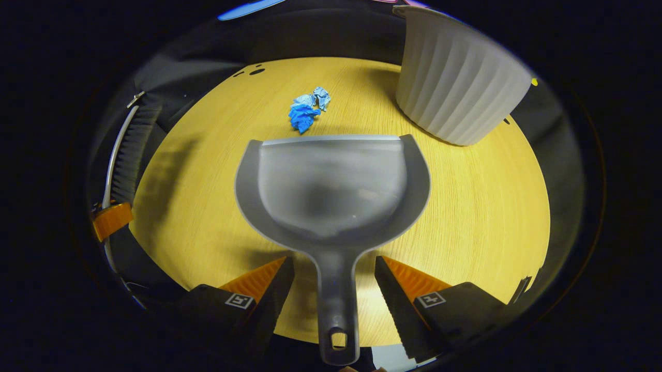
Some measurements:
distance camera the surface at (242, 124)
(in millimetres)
around 248 millimetres
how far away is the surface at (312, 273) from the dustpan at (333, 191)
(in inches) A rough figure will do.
around 4 inches
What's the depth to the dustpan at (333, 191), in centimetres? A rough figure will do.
around 18 centimetres
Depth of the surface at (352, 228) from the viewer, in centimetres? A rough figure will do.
around 17 centimetres
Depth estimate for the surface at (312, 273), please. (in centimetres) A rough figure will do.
around 15 centimetres
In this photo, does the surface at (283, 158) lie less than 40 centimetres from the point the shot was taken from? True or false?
true
